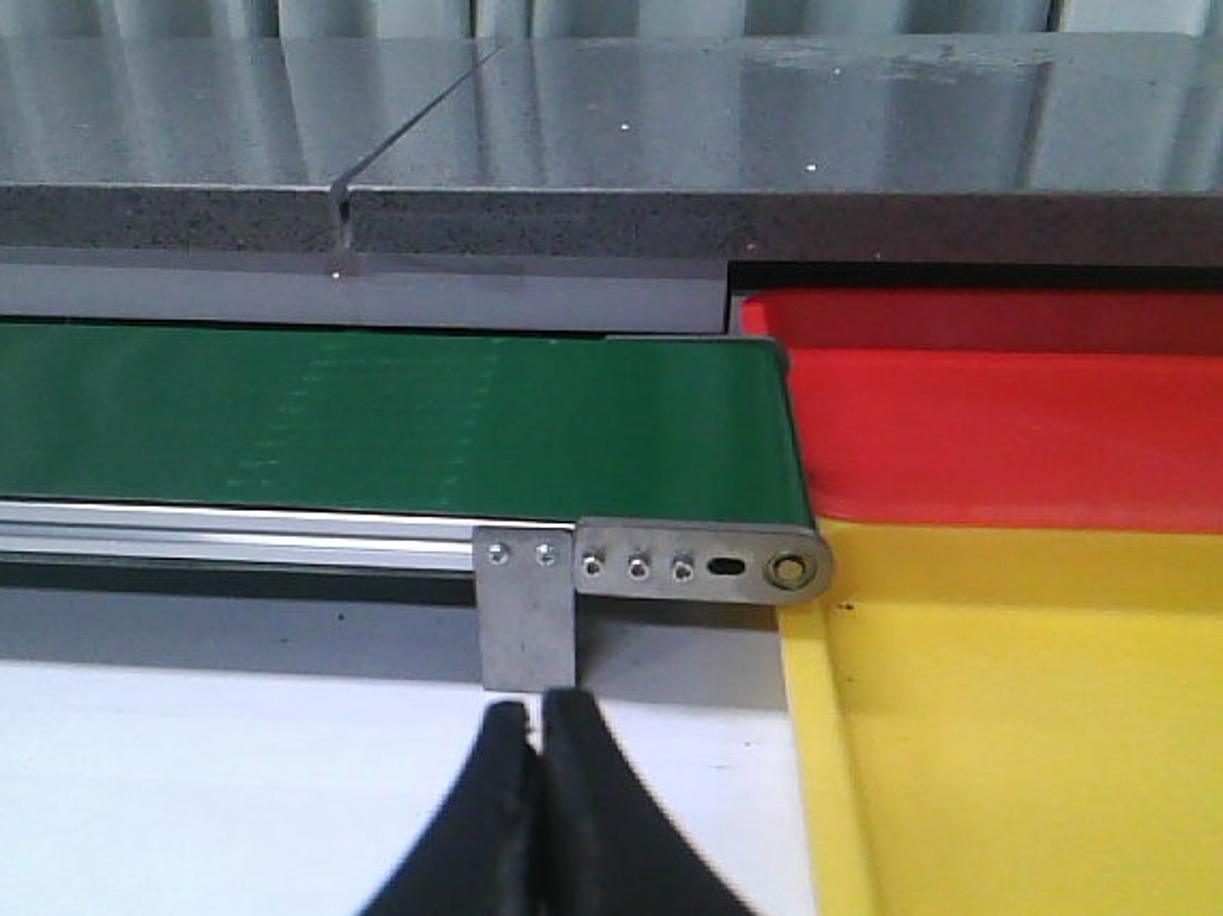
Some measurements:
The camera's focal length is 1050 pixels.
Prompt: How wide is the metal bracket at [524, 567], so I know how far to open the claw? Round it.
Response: Maybe 3 cm.

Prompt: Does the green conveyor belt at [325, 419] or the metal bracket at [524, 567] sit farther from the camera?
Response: My answer is the green conveyor belt.

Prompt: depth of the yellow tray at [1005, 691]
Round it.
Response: Maybe 36 cm.

